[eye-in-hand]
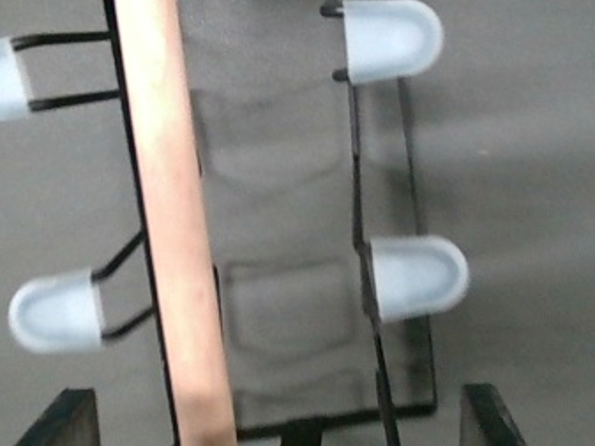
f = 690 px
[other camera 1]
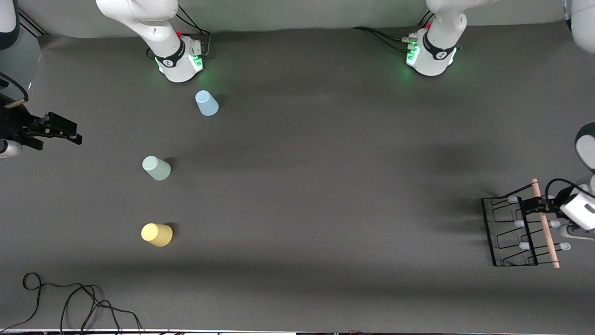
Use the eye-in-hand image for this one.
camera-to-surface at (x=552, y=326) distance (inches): 13.0
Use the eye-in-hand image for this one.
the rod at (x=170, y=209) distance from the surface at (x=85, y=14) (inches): 8.3
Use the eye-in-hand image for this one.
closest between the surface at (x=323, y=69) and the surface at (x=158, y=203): surface at (x=158, y=203)
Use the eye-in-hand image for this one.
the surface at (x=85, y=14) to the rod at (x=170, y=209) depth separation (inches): 6.8
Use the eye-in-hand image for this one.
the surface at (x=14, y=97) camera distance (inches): 6.6
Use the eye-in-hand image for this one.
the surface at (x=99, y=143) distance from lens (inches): 13.1
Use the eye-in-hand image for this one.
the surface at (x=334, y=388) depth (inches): 13.6
